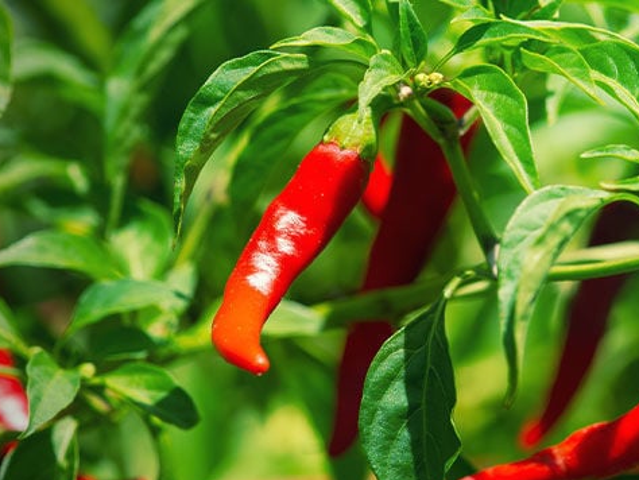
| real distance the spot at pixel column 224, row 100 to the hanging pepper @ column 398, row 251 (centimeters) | 14 |
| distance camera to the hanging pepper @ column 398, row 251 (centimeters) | 58 |
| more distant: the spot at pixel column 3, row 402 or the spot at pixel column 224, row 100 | spot at pixel column 3, row 402 |
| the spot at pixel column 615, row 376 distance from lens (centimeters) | 77 |
